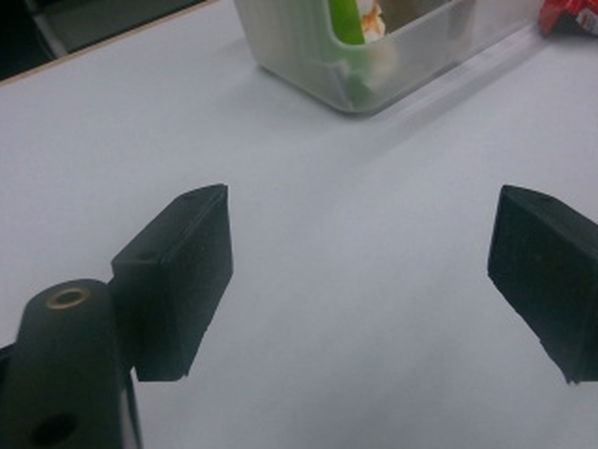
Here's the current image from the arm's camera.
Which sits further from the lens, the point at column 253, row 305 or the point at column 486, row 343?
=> the point at column 253, row 305
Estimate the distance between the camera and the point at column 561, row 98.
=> about 0.250 meters
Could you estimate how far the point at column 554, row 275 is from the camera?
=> about 0.078 meters
